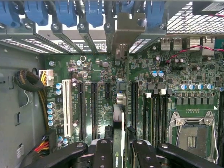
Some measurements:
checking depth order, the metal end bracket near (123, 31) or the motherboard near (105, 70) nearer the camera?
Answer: The metal end bracket.
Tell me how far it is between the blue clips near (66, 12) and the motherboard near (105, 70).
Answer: About 130 millimeters, straight-line.
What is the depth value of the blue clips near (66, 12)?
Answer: About 95 millimeters from the camera.
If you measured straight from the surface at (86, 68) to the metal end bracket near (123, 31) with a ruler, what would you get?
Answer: I get 124 millimeters.
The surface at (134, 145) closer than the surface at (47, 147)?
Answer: Yes
